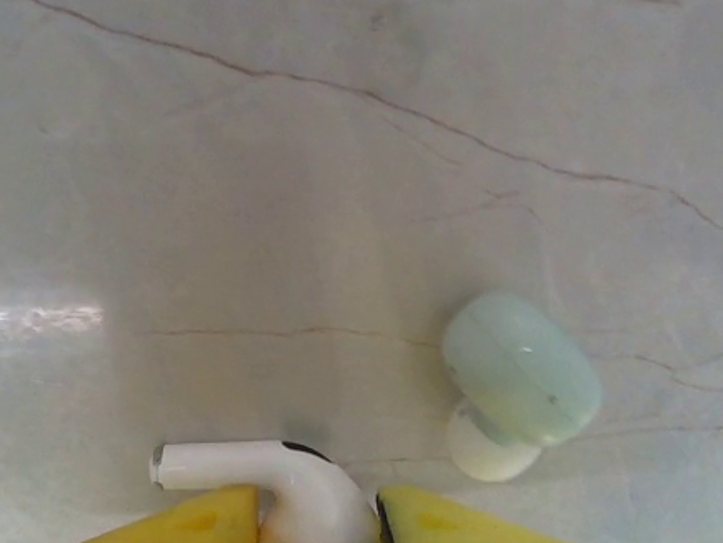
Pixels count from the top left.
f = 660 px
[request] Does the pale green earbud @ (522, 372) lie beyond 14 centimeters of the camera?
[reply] no
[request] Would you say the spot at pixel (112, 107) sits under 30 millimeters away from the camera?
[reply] no
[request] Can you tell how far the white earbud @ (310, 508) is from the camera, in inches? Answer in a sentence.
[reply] Along the camera's viewing axis, the white earbud @ (310, 508) is 3.5 inches out.
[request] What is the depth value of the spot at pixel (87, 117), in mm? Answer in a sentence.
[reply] The distance between the lens and the spot at pixel (87, 117) is 71 millimeters.
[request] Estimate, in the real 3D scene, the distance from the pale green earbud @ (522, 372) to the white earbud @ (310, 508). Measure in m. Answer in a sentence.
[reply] The distance from the pale green earbud @ (522, 372) to the white earbud @ (310, 508) is 0.034 meters.
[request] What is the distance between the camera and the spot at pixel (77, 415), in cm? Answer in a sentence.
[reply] From where the picture was taken, the spot at pixel (77, 415) is about 8.7 centimeters away.
